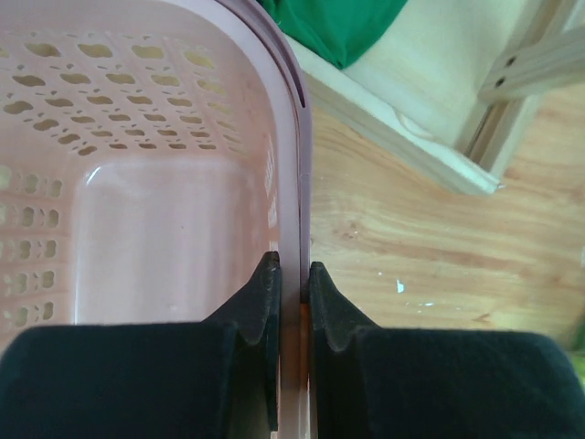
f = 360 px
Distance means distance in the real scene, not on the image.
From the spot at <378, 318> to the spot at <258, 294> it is 296 mm.
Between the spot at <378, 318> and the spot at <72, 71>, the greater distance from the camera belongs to the spot at <378, 318>.
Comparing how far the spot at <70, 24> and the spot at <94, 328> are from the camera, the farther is the spot at <70, 24>.
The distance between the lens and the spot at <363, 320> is 86 mm.
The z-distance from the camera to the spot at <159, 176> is 284 mm.
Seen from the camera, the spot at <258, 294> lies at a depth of 101 mm.
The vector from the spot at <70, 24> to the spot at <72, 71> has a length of 40 mm.
